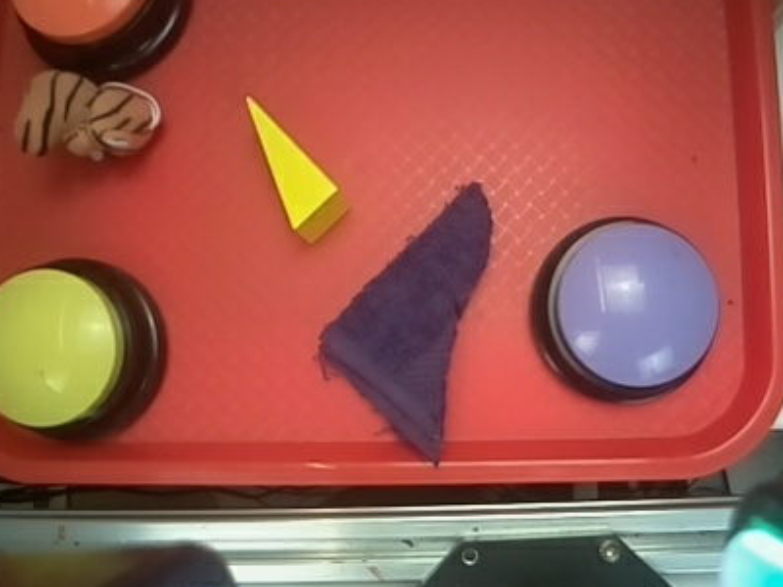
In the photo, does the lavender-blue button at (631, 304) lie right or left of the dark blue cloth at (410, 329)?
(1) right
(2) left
1
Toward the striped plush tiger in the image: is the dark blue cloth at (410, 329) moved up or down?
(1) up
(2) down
1
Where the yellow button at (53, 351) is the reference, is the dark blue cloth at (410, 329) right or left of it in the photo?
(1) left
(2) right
2
